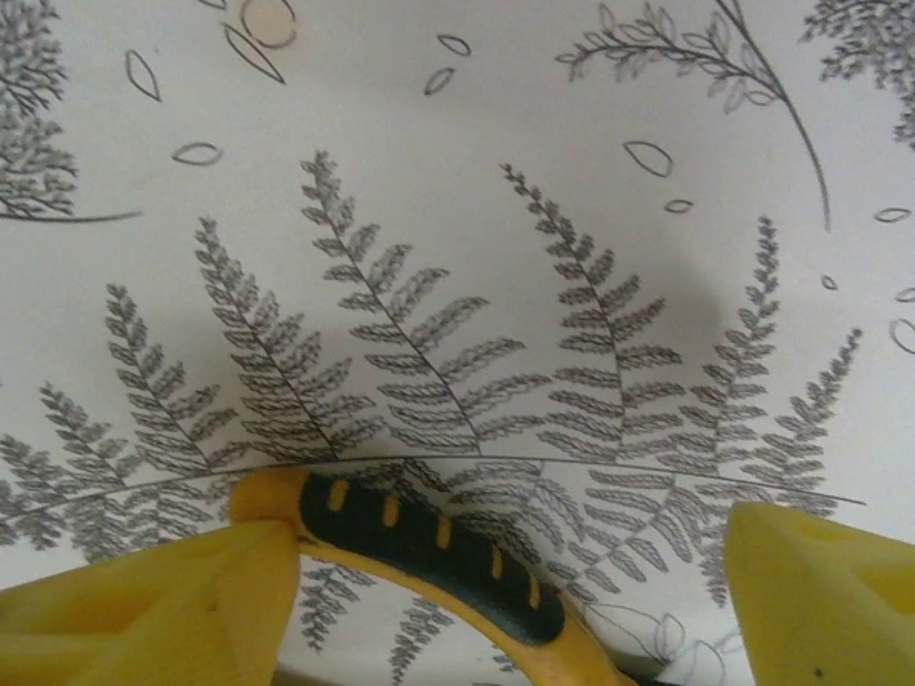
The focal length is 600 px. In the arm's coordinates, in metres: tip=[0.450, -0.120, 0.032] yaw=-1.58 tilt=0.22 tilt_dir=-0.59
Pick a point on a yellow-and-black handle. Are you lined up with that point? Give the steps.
Yellow-and-black handle: pixel (354, 525)
Where the gripper would land: (497, 485)
Offset right in the image ≈ -0.025 m
Offset up in the image ≈ -0.001 m
Image right, in the arm's axes = (cos(yaw), sin(yaw)) = (cos(-1.58), sin(-1.58)) = (-0.009, -1.000)
Image up, in the arm's axes = (-sin(yaw), cos(yaw)) = (1.000, -0.009)
Move = offset right × image right + offset up × image up = -0.025 × (-0.009, -1.000) + (-0.001) × (1.000, -0.009) = (-0.001, 0.025) m
Goal = tip + move = (0.450, -0.120) + (-0.001, 0.025) = (0.449, -0.095) m
Distance to move = √((-0.001)² + 0.025²) = 0.025 m
Lined up (within 0.02 m)? 0.025 ≥ 0.02, so no
